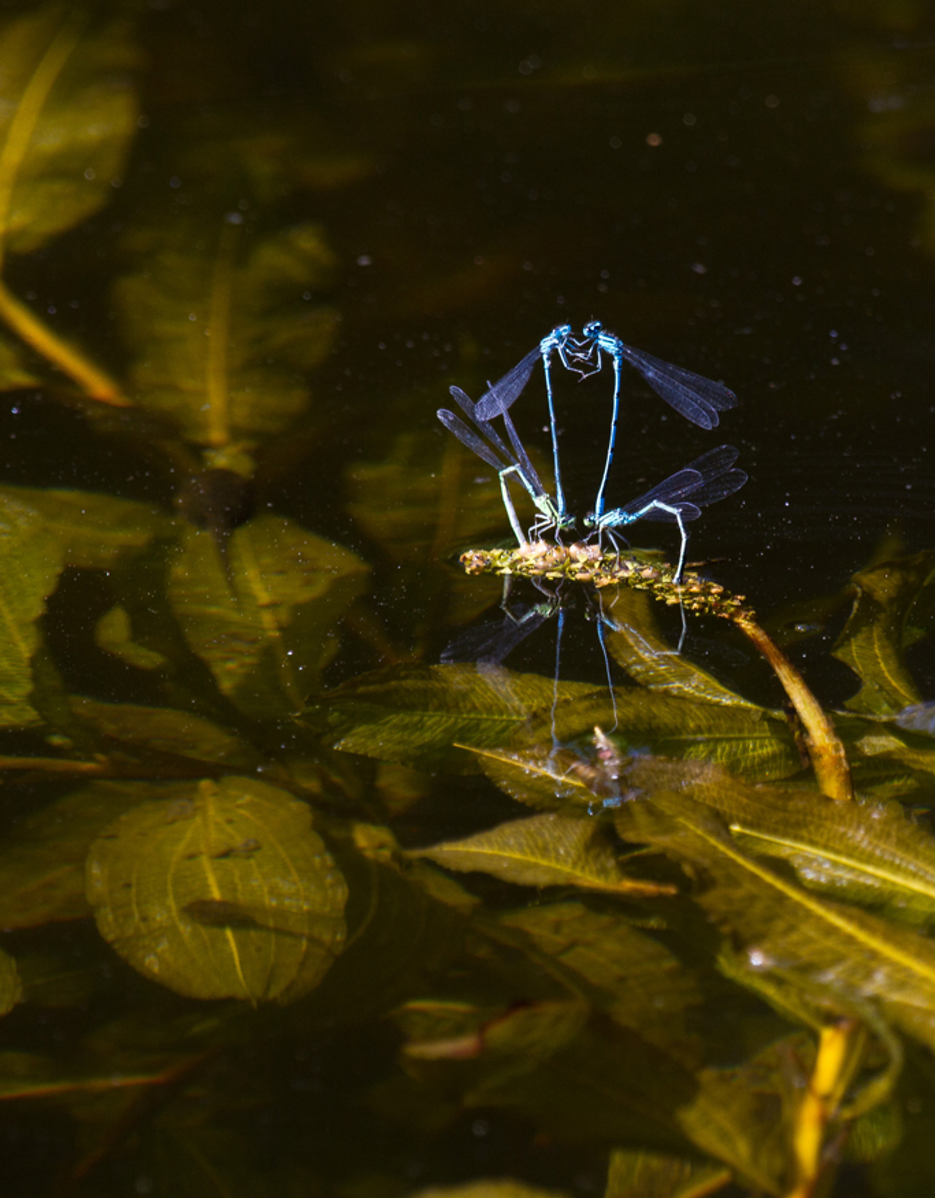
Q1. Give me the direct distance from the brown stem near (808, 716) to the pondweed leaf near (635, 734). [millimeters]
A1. Around 30 mm.

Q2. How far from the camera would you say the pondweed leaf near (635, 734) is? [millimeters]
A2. 269 mm from the camera.

